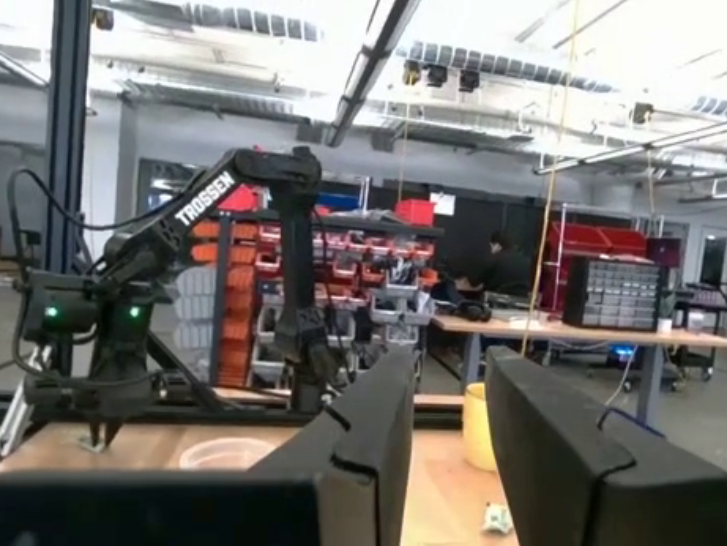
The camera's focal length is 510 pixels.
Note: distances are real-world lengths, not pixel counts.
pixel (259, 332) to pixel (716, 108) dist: 4.72 m
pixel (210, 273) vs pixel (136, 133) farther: pixel (136, 133)
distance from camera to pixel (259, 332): 2.40 m
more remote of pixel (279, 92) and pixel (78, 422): pixel (279, 92)
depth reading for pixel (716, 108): 4.56 m
